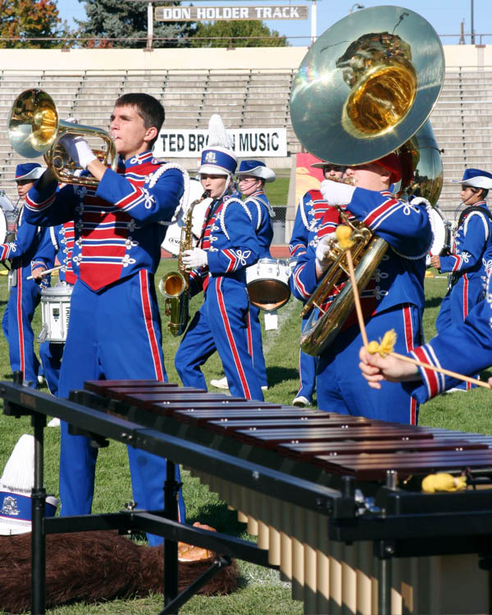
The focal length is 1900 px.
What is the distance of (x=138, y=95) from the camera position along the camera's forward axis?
864cm

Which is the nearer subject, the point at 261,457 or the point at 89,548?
the point at 261,457

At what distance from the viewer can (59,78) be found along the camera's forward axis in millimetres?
60037

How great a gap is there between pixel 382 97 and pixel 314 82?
0.31 metres

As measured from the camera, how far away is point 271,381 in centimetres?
1785

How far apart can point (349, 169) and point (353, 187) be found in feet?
1.09

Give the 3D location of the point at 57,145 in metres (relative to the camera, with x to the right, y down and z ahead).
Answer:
(-0.81, -0.69, 8.15)

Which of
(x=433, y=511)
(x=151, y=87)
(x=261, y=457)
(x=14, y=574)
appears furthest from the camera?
(x=151, y=87)

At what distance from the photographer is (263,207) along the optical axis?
1486cm

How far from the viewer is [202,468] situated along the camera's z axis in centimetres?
473

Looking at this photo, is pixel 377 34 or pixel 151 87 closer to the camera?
pixel 377 34

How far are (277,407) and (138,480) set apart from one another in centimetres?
251

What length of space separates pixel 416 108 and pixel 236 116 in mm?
50271

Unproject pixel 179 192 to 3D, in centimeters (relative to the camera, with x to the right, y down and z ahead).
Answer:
(-30, -51, 846)

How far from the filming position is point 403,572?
4.07m

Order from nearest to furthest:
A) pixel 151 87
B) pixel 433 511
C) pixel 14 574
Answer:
1. pixel 433 511
2. pixel 14 574
3. pixel 151 87

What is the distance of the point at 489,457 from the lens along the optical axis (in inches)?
168

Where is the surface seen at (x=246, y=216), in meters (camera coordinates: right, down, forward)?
(0.00, -0.60, 12.71)

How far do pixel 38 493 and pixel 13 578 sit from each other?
627 millimetres

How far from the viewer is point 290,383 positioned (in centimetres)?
1765

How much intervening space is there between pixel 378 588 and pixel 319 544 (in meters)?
0.60

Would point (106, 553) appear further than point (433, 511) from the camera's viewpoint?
Yes

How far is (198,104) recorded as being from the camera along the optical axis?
189ft
